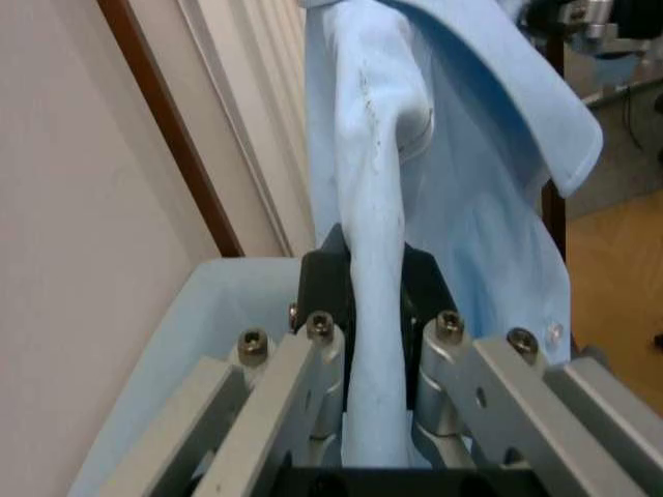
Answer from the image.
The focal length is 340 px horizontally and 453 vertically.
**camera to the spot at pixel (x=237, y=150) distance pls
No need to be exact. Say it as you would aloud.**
One hundred ten centimetres.

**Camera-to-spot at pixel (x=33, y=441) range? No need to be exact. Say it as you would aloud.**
Forty centimetres.

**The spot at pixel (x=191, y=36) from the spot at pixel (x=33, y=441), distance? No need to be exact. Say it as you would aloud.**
Eighty-five centimetres.

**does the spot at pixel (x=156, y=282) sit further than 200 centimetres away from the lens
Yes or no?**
No.

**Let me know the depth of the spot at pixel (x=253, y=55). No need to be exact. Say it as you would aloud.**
Ninety-six centimetres.

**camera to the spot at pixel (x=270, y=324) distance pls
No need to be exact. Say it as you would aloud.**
Sixty-eight centimetres.

